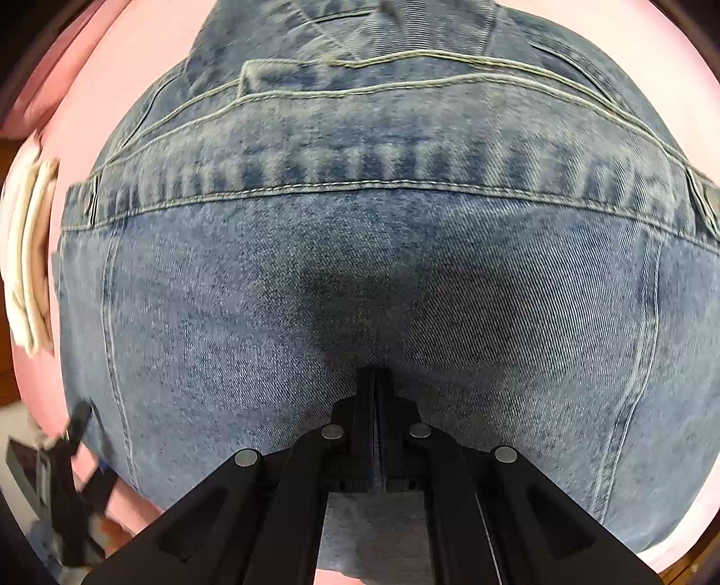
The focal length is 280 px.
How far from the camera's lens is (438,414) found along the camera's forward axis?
0.398 feet

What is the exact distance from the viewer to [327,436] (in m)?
0.08

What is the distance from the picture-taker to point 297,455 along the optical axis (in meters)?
0.07

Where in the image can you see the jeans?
(360,248)
